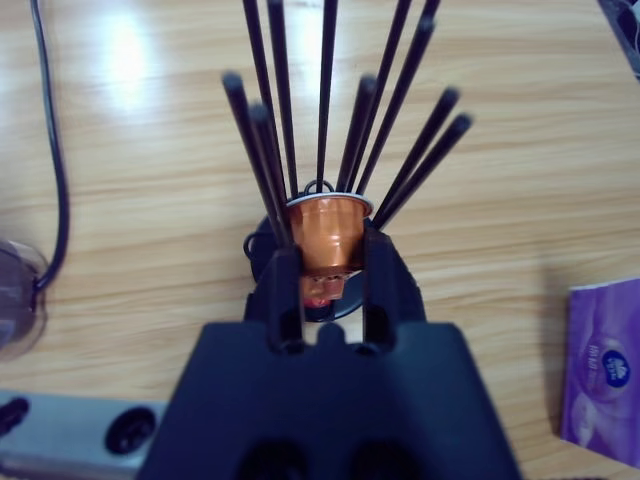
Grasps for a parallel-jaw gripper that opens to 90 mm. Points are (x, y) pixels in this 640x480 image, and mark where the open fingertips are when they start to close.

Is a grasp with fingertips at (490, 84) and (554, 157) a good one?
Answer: No

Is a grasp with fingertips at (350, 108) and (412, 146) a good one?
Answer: Yes

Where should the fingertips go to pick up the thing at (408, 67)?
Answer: [[354, 113], [420, 137]]

